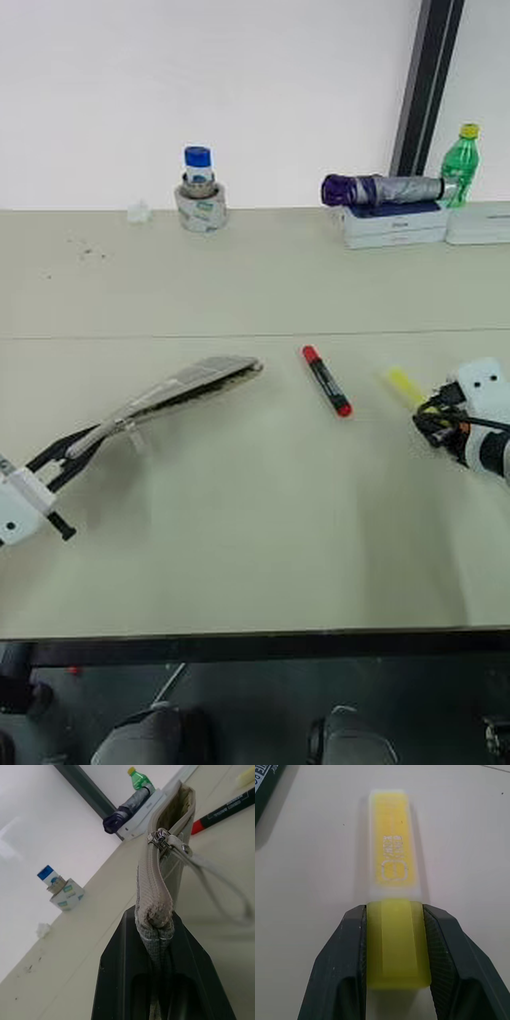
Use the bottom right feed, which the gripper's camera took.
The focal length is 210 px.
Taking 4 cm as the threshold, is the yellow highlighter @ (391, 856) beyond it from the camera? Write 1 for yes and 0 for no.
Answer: 1
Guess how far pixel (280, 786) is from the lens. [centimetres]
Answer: 14.4 cm
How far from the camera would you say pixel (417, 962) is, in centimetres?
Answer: 7.8 cm
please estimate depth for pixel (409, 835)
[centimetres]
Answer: 10.6 cm
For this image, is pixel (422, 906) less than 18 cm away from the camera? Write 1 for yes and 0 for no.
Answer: 1
